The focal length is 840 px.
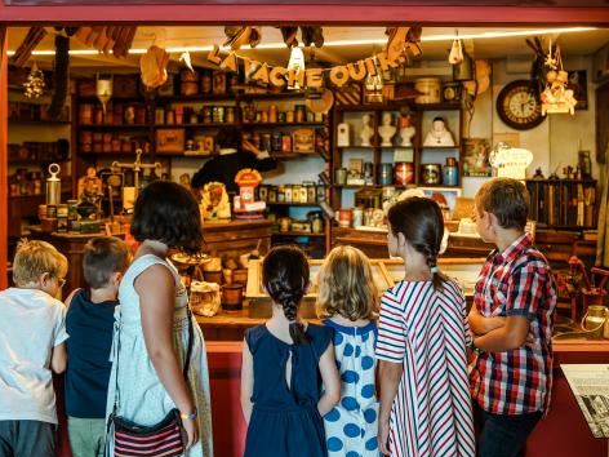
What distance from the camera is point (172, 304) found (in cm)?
257

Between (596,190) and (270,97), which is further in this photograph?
(270,97)

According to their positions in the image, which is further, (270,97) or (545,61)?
(270,97)

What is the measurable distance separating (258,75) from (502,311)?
10.5ft

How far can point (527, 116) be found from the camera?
31.1 ft

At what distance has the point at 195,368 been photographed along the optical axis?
280 centimetres

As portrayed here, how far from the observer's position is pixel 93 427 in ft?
10.2

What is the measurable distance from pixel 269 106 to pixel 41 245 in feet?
25.0

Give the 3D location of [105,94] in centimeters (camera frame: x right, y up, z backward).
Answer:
(-211, 141, -878)

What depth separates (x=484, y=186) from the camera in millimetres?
2988

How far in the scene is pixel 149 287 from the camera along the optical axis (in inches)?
100

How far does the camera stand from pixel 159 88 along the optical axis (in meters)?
10.5

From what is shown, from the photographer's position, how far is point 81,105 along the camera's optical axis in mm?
10909

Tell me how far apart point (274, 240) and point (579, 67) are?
4.13 meters

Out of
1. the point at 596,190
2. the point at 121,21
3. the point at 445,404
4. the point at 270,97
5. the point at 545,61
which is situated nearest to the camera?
the point at 445,404

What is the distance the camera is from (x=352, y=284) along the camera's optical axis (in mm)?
2891

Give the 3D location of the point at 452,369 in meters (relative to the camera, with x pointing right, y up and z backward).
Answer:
(0.49, -0.47, -2.80)

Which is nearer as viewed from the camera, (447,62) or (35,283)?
(35,283)

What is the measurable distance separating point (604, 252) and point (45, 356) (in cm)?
569

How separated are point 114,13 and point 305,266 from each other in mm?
1374

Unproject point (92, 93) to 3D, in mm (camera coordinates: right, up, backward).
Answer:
(-2749, 1746, -10743)

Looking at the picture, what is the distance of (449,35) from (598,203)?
2.58m

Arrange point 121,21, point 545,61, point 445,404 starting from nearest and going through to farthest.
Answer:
1. point 445,404
2. point 121,21
3. point 545,61
